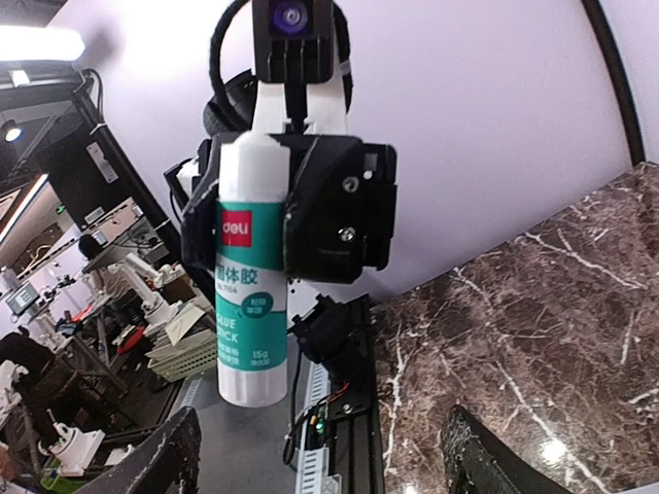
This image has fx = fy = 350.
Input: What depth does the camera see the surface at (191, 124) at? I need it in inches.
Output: 24 in or so.
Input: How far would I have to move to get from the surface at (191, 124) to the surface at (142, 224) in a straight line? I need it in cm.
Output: About 38 cm.
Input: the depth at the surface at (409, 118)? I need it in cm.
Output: Estimated at 58 cm.
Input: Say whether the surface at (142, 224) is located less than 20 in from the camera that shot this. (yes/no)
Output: No
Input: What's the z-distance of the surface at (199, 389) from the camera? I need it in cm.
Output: Close to 77 cm.
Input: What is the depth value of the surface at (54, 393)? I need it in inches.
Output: It's 71 in away.
